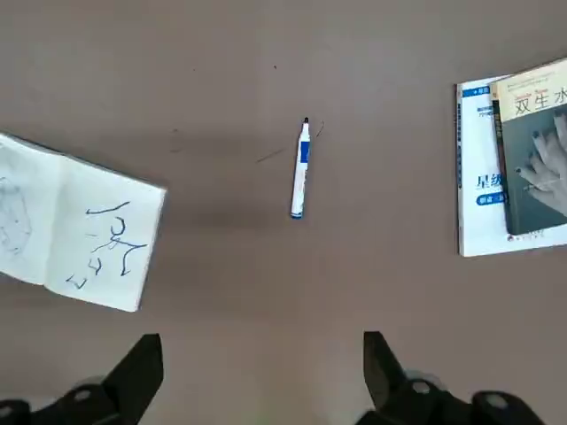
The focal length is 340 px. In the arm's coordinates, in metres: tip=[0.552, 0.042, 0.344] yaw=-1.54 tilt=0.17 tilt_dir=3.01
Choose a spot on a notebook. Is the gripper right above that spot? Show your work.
Notebook: at (80, 235)
Where the gripper would land: (286, 184)
Offset right in the image ≈ -0.301 m
Offset up in the image ≈ -0.072 m
Image right, in the arm's axes = (cos(yaw), sin(yaw)) = (cos(-1.54), sin(-1.54)) = (0.031, -1.000)
Image up, in the arm's axes = (-sin(yaw), cos(yaw)) = (1.000, 0.031)
Move = offset right × image right + offset up × image up = -0.301 × (0.031, -1.000) + (-0.072) × (1.000, 0.031) = (-0.081, 0.299) m
New position = tip + move = (0.552, 0.042) + (-0.081, 0.299) = (0.471, 0.341) m
Distance to move = √((-0.081)² + 0.299²) = 0.310 m
Lined up (within 0.02 m)? 0.310 ≥ 0.02, so no
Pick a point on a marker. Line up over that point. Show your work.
Marker: at (299, 173)
Where the gripper would land: (286, 184)
Offset right in the image ≈ 0.019 m
Offset up in the image ≈ 0.018 m
Image right, in the arm's axes = (cos(yaw), sin(yaw)) = (cos(-1.54), sin(-1.54)) = (0.031, -1.000)
Image up, in the arm's axes = (-sin(yaw), cos(yaw)) = (1.000, 0.031)
Move = offset right × image right + offset up × image up = 0.019 × (0.031, -1.000) + 0.018 × (1.000, 0.031) = (0.019, -0.018) m
New position = tip + move = (0.552, 0.042) + (0.019, -0.018) = (0.571, 0.024) m
Distance to move = √(0.019² + (-0.018)²) = 0.026 m
Lined up to begin with (within 0.02 m)? 0.026 ≥ 0.02, so no
